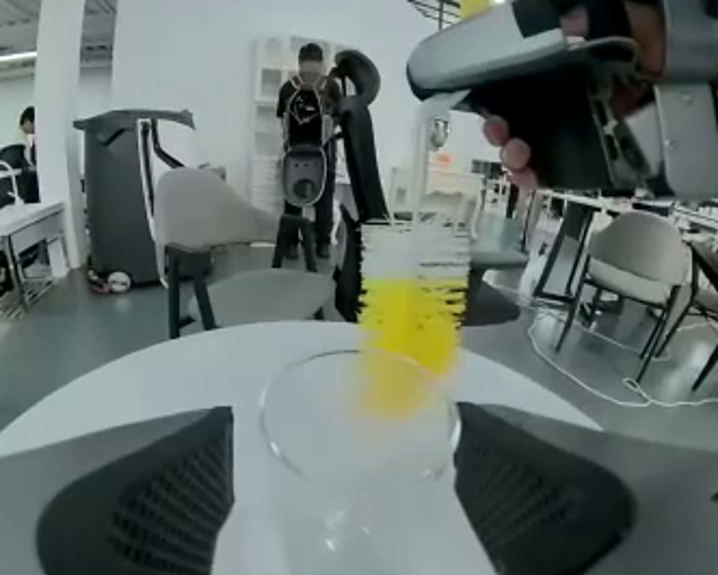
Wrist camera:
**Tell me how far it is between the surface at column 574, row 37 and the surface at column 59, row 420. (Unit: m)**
About 0.445 m

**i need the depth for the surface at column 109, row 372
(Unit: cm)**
About 28.1 cm

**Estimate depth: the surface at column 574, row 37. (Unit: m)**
About 0.104 m

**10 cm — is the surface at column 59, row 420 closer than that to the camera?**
No

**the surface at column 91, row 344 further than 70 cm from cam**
Yes

